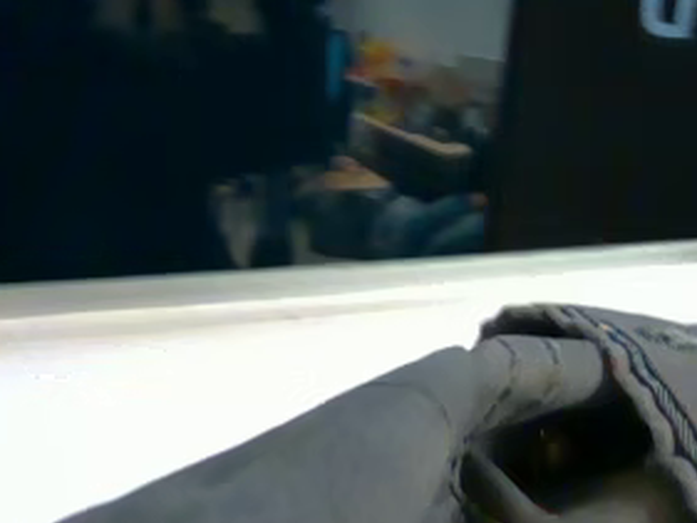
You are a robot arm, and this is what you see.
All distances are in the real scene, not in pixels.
[request] Give me the direct distance from pixel <308, 293> to pixel <212, 18>. Write numbers in words.
[reply] Twenty-four centimetres
[request] Judge whether pixel <308, 293> lies more than 160 centimetres away from the camera.
[reply] Nope
[request] Please compute the straight-line distance between pixel <328, 179> and pixel <432, 263>. Write numbers in words.
[reply] Thirteen centimetres
